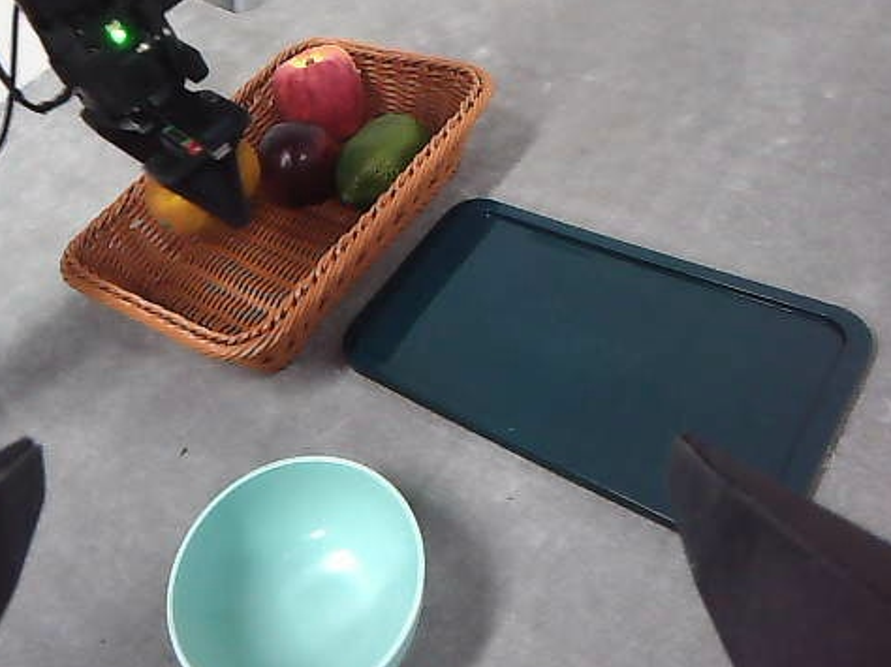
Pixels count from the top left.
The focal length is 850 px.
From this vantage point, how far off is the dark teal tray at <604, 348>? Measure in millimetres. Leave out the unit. 491
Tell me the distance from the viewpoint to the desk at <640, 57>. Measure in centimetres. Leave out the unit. 67.9
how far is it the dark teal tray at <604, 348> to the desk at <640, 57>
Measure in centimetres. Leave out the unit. 29.7
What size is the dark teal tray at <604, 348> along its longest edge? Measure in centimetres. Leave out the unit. 27.2
